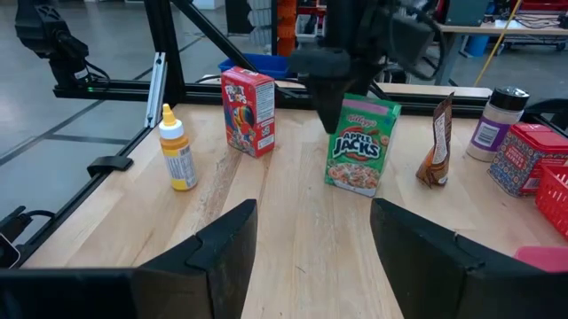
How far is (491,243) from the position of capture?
0.325 metres

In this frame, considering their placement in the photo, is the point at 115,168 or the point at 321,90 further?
the point at 115,168

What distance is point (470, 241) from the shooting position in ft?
0.232

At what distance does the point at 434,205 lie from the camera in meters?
0.376

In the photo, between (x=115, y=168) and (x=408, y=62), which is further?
(x=115, y=168)

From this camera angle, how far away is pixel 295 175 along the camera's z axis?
42.6cm

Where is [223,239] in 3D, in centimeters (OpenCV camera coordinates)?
(-1.5, 1.9, 7.1)

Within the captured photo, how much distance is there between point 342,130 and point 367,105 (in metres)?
0.044

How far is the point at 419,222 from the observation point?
0.082 metres

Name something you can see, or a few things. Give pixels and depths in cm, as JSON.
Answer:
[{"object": "shaker", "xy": [497, 125], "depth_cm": 42.3}, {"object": "red box", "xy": [524, 159], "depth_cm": 37.1}, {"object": "yellow bottle", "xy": [178, 151], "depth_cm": 35.7}, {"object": "brown pouch", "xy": [435, 154], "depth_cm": 37.1}]

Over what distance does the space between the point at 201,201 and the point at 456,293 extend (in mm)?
349

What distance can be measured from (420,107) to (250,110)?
0.369 metres

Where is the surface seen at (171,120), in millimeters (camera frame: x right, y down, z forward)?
(-137, -49, 343)

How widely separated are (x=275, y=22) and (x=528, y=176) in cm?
226.9

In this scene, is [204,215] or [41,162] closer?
[204,215]

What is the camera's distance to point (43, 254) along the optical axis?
1.001ft

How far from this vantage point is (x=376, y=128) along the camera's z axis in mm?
331

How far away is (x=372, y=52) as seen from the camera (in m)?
0.327
